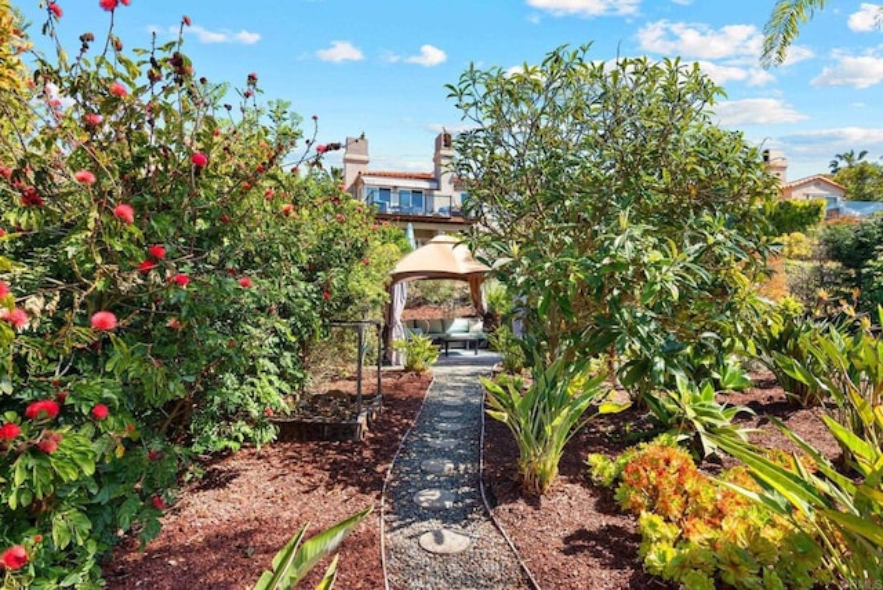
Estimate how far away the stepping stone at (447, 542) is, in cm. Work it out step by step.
Edge pixels: (418, 541), (471, 541)
True size ≈ 35.3 cm
Size in pixels = 471 − 418 = 53 px
Focal length ≈ 510 px
Distance = focal length × true size ÷ size in pixels = 510 × 35.3 ÷ 53 = 339.7 cm
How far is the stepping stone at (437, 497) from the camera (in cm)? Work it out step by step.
Edge pixels: (413, 499), (455, 499)
True size ≈ 33.4 cm
Size in pixels = 455 − 413 = 42 px
Distance = focal length × true size ÷ size in pixels = 510 × 33.4 ÷ 42 = 405.6 cm
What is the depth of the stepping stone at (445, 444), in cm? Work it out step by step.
Edge pixels: (427, 443), (458, 443)
True size ≈ 32.8 cm
Size in pixels = 458 − 427 = 31 px
Distance = focal length × true size ÷ size in pixels = 510 × 32.8 ÷ 31 = 539.6 cm
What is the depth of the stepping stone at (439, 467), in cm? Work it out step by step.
Edge pixels: (420, 464), (455, 469)
True size ≈ 32.2 cm
Size in pixels = √((455 − 420)² + (469 − 464)²) = 35 px
Distance = focal length × true size ÷ size in pixels = 510 × 32.2 ÷ 35 = 469.2 cm
